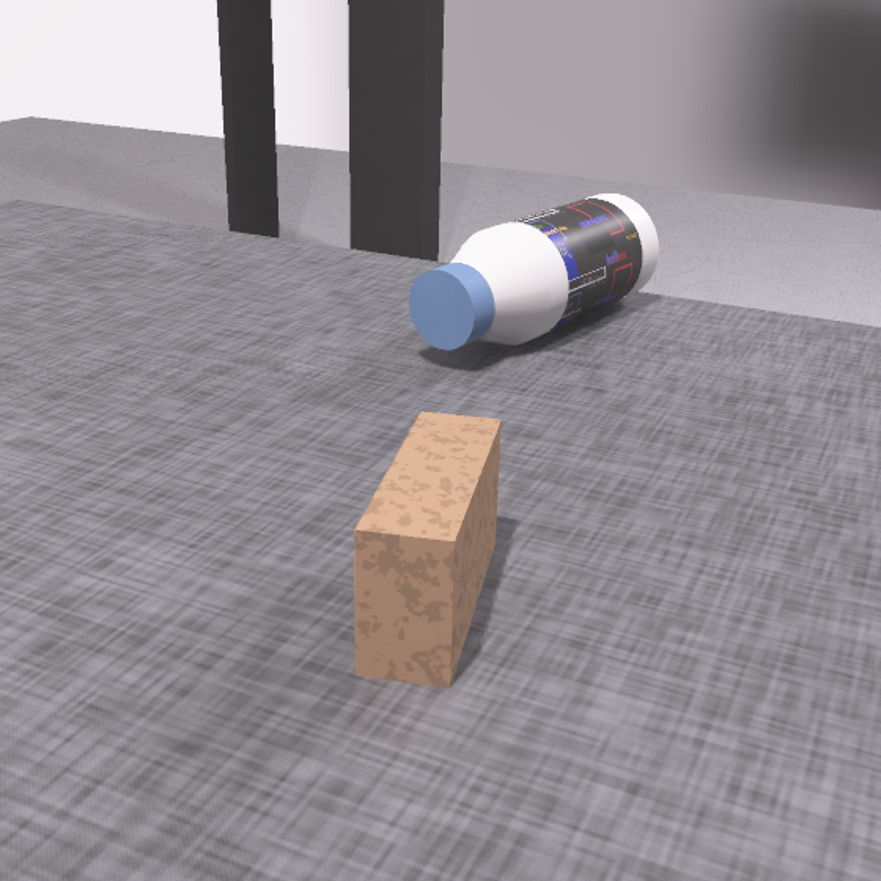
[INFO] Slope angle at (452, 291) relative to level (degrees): 90°
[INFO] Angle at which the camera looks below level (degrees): 24°
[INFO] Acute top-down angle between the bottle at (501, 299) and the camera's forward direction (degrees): 37°
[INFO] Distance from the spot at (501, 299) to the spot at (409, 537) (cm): 20.2 cm
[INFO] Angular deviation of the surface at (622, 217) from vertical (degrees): 52°
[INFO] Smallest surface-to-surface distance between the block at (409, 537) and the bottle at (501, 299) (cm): 12.0 cm
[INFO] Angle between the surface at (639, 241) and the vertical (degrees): 22°
